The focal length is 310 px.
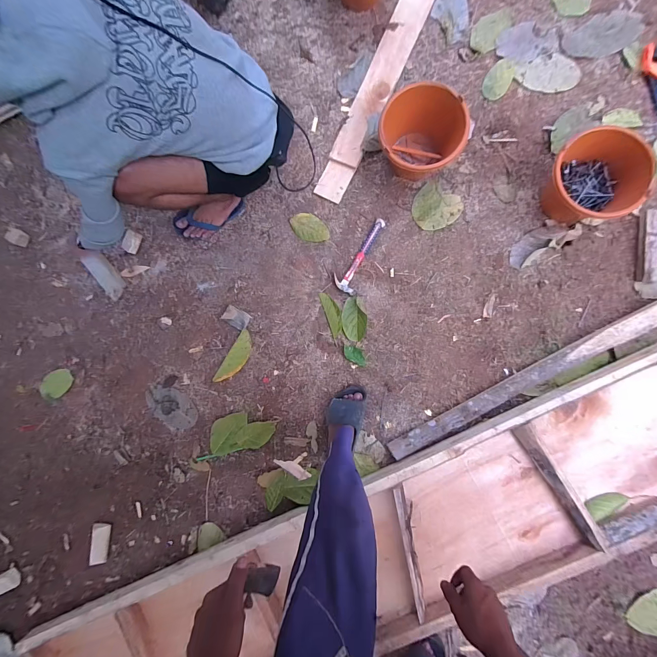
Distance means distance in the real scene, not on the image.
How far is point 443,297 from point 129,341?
3.638 ft

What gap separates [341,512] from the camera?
1.974 feet

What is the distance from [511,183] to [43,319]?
1.719m

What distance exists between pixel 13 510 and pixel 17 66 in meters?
1.402

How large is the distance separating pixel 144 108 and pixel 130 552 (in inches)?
52.95

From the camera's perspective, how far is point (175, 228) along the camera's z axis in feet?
3.544

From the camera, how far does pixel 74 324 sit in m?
1.120

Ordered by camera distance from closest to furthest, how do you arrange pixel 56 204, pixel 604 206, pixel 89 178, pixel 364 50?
pixel 89 178
pixel 604 206
pixel 364 50
pixel 56 204

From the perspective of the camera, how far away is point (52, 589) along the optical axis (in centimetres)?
110.7

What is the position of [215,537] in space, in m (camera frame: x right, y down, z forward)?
(-0.388, 0.716, 1.060)

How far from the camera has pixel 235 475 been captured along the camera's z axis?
42.54 inches

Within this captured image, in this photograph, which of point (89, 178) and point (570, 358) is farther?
point (570, 358)

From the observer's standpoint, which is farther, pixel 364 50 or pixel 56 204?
pixel 56 204

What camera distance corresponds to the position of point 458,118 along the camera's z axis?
888 millimetres

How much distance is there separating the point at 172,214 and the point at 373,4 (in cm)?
99.7

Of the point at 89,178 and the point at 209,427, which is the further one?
the point at 209,427

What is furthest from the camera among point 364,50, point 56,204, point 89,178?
point 56,204

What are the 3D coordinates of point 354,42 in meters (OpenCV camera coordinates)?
(0.090, -0.987, 1.070)

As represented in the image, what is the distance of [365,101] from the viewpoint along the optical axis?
104.0 centimetres

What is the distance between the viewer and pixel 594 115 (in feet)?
3.247

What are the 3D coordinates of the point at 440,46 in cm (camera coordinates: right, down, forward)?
(37.9, -95.3, 104.5)

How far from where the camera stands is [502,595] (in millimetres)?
985

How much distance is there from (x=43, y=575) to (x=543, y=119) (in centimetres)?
231.4
